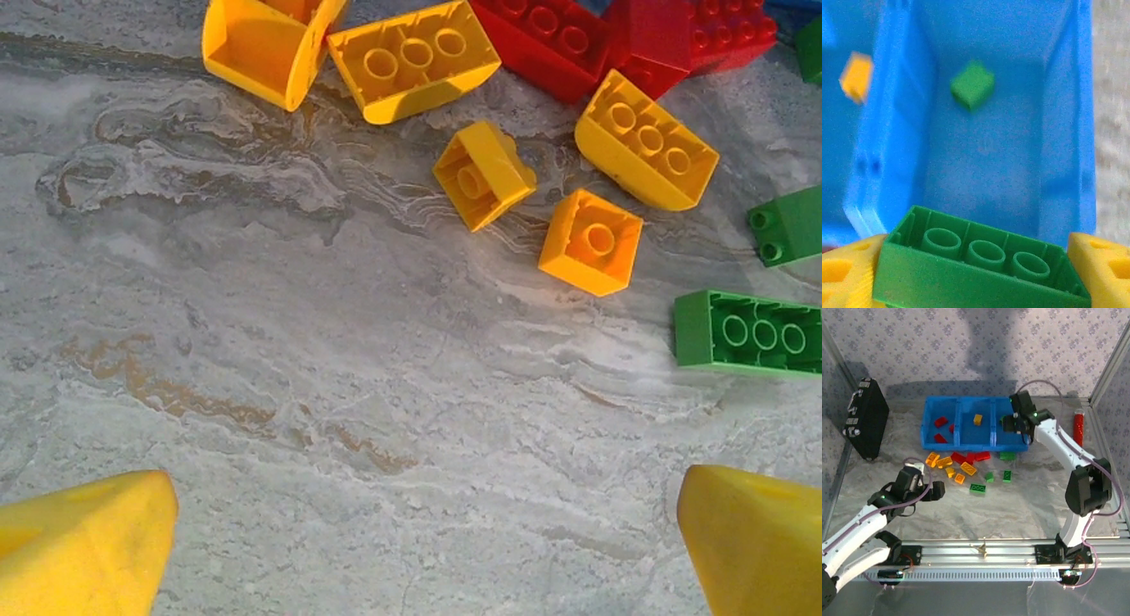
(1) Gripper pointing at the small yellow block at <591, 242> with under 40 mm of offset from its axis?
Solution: No.
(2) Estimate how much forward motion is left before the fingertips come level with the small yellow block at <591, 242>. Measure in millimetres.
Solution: Roughly 130 mm ahead of the tips.
